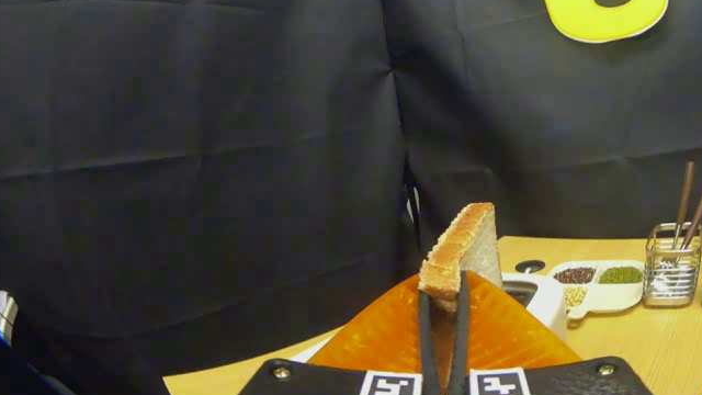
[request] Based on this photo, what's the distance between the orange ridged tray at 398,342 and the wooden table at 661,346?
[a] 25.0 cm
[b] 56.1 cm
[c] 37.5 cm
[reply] c
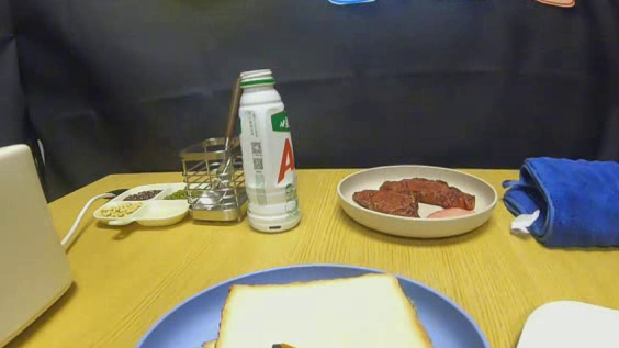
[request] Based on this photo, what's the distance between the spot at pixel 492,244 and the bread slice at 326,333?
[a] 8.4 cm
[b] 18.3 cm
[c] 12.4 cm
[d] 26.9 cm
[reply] d
